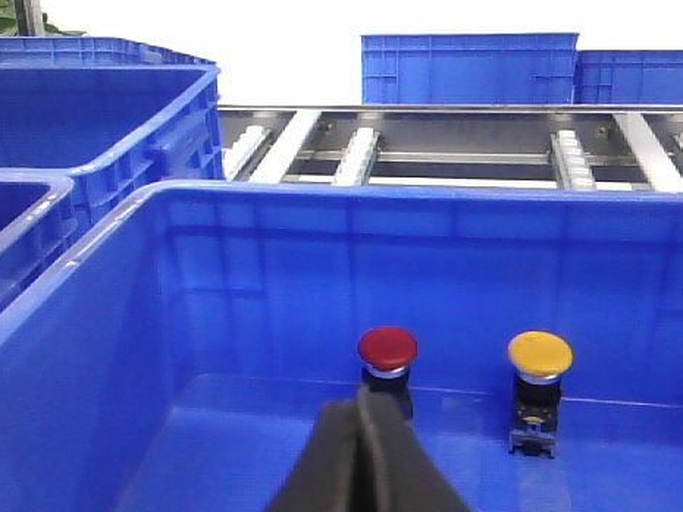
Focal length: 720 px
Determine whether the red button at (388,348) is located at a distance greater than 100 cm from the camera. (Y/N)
N.

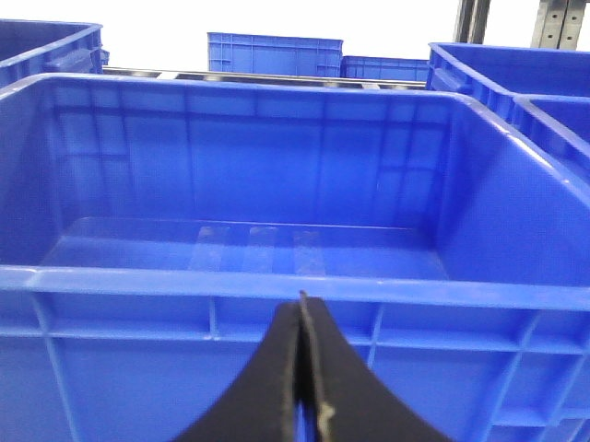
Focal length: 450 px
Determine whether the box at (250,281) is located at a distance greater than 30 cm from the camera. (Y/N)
N.

